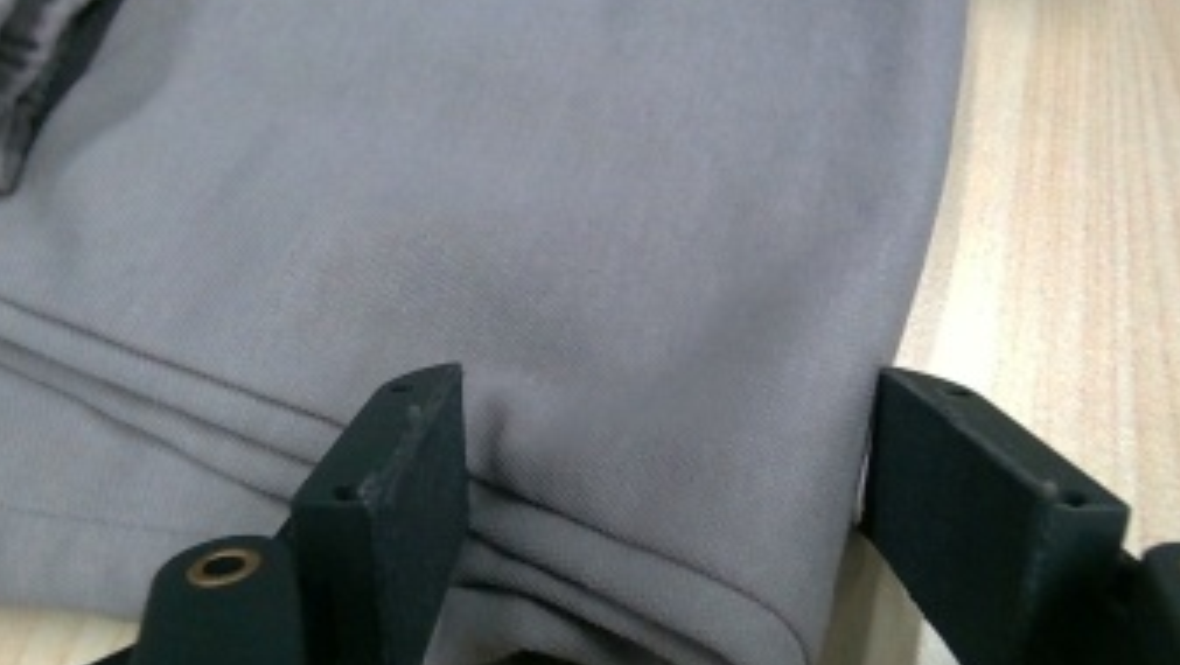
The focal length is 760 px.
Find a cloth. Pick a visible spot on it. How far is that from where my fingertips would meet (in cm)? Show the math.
Where the fingertips would meet: at (667, 421), depth ≈ 11.4 cm
Cloth: at (554, 169), depth ≈ 11.5 cm
Forward = object depth - fingertip depth = 11.5 - 11.4 = 0.1 cm
Right of the fingertips ≈ -1.7 cm
Down from the fingertips ≈ -3.8 cm
Distance = sqrt(forward^2 + right^2 + down^2) = sqrt(0.1^2 + (-1.7)^2 + (-3.8)^2) = 4.2 cm
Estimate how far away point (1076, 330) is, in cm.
12.1
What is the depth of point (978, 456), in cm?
7.3
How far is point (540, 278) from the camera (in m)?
0.10
